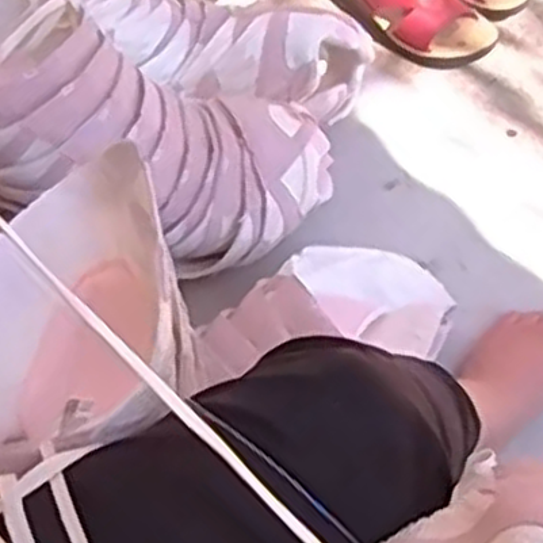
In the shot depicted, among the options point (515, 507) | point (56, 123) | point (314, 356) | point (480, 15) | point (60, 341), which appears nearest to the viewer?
point (515, 507)

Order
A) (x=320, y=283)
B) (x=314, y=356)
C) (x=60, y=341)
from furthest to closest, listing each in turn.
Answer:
(x=320, y=283)
(x=60, y=341)
(x=314, y=356)

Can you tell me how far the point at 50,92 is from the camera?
67.5cm

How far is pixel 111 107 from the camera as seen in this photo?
2.272ft

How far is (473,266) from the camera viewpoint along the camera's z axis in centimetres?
87.5

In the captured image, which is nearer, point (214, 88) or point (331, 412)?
point (331, 412)

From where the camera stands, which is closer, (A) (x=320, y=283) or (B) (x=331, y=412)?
(B) (x=331, y=412)

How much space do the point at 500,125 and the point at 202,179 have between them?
0.354 metres

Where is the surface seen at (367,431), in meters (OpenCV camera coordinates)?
(0.041, 0.069, 0.406)

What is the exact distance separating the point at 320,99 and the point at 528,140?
0.242 meters

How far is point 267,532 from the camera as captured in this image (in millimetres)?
382

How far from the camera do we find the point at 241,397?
1.392ft

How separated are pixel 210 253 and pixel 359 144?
217 millimetres

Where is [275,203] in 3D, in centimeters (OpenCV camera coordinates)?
(0.3, -5.7, 77.2)

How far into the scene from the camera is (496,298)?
861 millimetres

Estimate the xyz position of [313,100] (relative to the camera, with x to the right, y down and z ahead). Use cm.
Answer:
(3.8, -15.4, 83.1)

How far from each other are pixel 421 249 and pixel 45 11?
406 millimetres

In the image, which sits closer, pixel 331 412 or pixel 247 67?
pixel 331 412

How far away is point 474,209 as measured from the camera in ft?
2.960

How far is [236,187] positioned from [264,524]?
41.6 cm

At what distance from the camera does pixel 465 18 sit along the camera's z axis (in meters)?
0.960

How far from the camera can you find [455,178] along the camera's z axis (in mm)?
917

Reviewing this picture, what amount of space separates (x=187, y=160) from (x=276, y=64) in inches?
5.31
